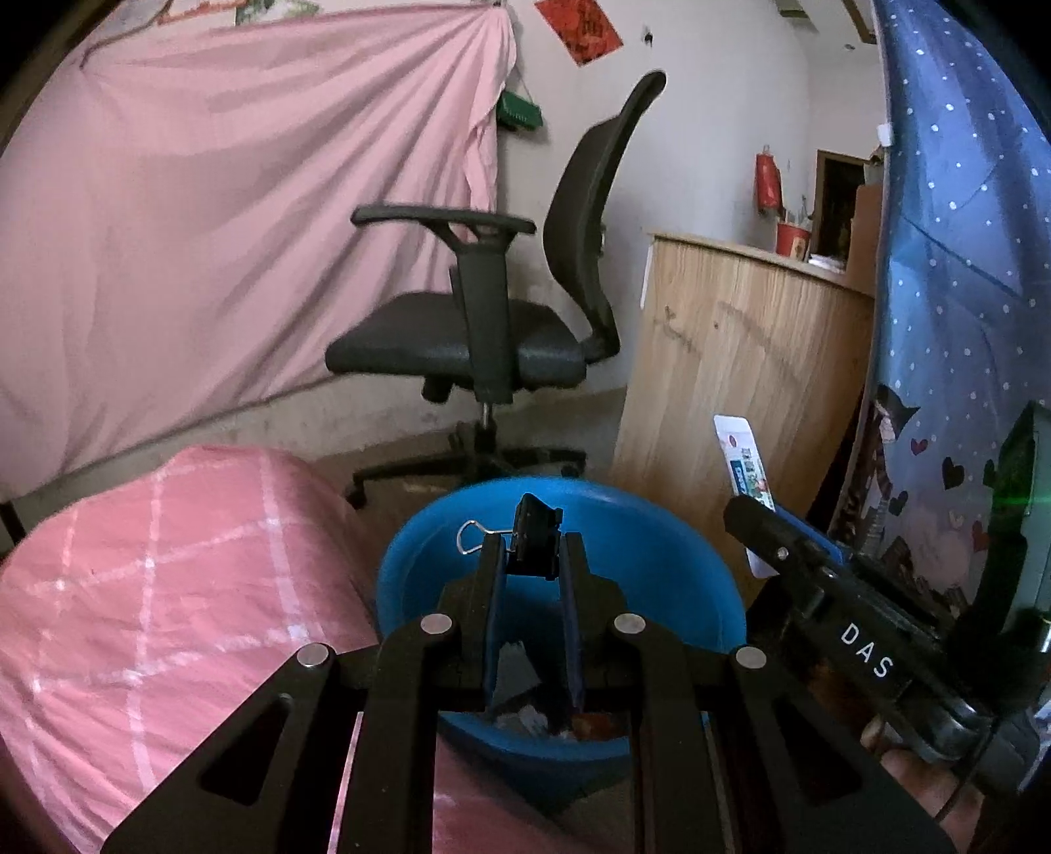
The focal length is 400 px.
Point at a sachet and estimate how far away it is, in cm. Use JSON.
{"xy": [746, 467], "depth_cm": 17.0}
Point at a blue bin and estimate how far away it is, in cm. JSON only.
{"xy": [664, 526], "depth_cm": 34.4}
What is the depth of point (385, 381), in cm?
117.6
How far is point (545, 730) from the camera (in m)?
0.368
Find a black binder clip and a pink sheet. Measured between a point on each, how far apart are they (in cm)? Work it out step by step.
Black binder clip: pixel (536, 533), depth ≈ 12.4 cm
Pink sheet: pixel (230, 230), depth ≈ 68.1 cm
Difference across the image ≈ 91.1 cm
Depth difference = 68.1 − 12.4 = 55.7 cm
Distance = √(difference across the image² + depth difference²) = √(91.1² + 55.7²) = 106.8 cm
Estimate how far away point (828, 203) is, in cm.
231.2
